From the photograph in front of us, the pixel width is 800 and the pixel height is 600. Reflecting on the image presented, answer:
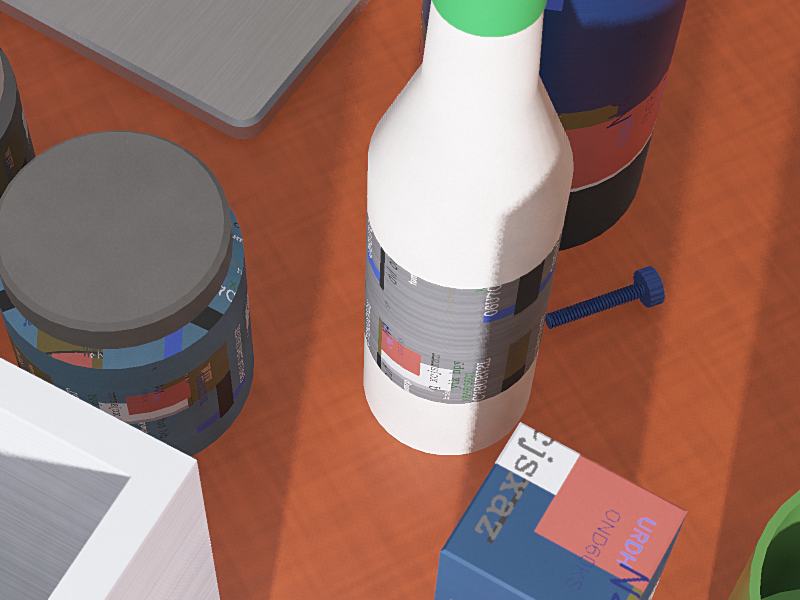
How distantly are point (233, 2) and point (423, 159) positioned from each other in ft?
0.790

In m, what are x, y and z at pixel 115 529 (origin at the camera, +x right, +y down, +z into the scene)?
(-0.059, 0.048, 0.375)

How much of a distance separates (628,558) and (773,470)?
0.229 meters

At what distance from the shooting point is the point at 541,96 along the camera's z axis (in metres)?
0.492

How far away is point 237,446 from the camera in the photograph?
62.8 cm

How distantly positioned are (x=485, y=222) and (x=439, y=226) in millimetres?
13

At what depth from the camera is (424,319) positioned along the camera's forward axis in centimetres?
54.9

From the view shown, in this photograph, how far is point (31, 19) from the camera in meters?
0.709

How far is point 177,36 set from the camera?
0.702 m

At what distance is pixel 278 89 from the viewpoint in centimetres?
69.1

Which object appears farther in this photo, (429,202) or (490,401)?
(490,401)

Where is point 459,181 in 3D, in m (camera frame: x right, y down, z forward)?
(0.016, -0.033, 0.494)

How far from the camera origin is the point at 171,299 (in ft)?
1.777

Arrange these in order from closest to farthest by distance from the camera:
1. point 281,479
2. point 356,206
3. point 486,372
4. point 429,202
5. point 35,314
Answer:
point 429,202 → point 35,314 → point 486,372 → point 281,479 → point 356,206

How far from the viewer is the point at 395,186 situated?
50.8 cm

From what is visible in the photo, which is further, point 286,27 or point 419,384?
point 286,27

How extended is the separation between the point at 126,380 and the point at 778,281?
25.2cm
